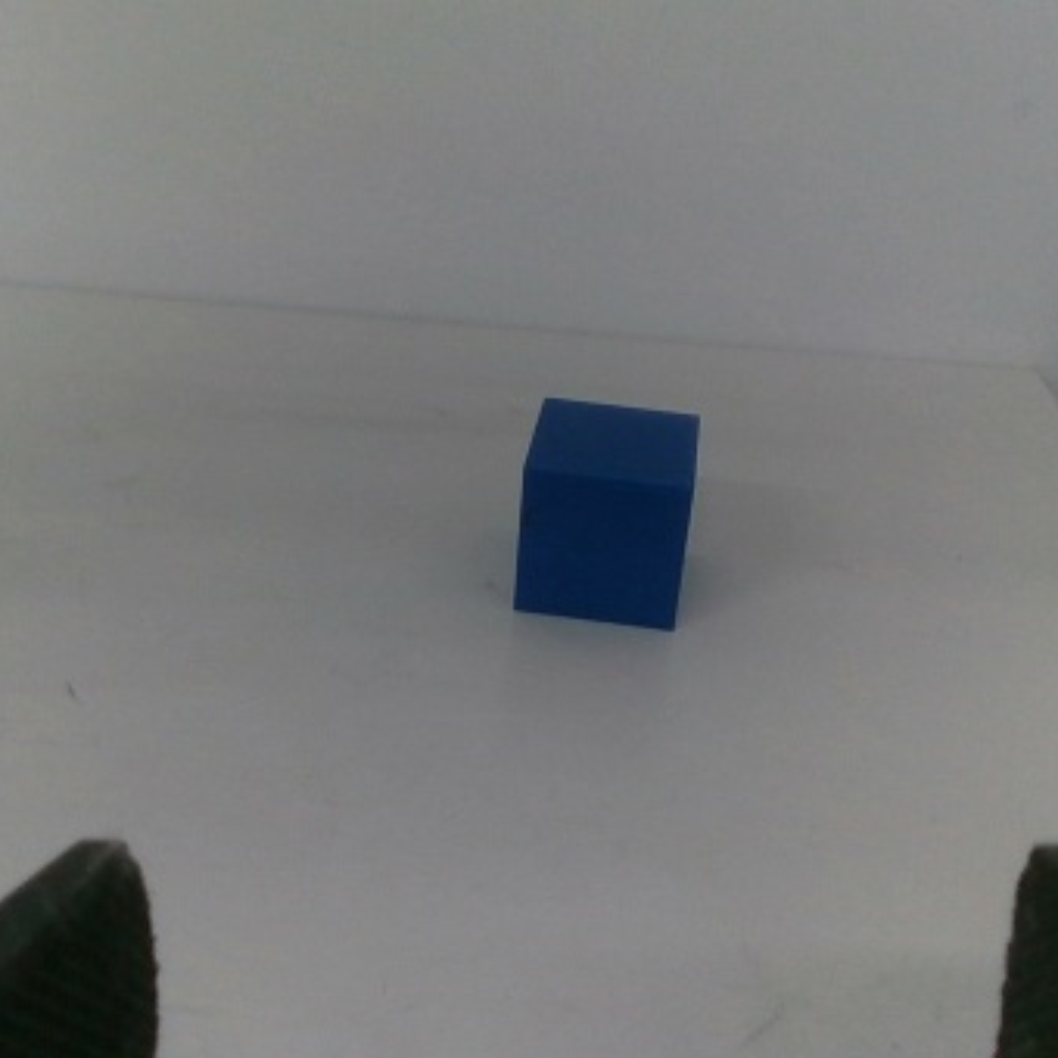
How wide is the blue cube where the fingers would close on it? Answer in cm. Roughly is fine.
~5 cm

